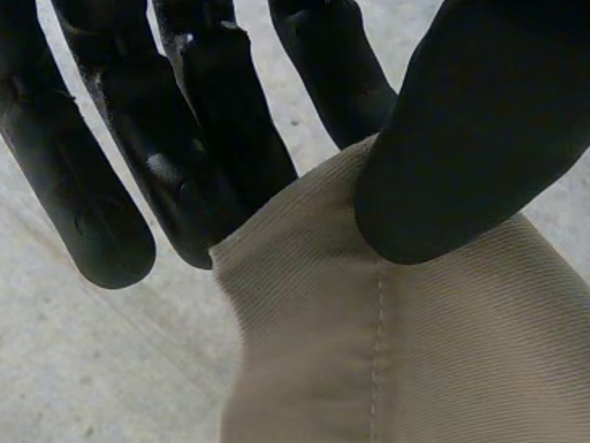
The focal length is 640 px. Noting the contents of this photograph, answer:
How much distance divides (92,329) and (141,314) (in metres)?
0.061

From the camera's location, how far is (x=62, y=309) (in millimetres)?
768

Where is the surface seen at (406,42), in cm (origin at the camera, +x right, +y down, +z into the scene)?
(18.2, -29.1, 106.8)

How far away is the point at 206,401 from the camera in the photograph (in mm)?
753

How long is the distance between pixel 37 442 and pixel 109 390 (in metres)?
0.096

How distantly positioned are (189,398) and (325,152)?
40.2 cm

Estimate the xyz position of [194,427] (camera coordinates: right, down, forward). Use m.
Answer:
(-0.120, 0.246, 0.737)

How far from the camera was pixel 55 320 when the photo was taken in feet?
2.497

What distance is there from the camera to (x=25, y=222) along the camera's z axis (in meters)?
0.808

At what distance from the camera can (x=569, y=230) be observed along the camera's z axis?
0.955 meters

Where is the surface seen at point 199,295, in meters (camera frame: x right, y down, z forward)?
(-0.123, 0.095, 0.811)

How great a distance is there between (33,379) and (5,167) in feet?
0.948

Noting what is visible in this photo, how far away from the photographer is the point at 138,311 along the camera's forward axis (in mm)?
786

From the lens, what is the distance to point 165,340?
2.548 ft

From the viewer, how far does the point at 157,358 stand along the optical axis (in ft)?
2.508

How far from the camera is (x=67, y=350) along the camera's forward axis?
74.9cm
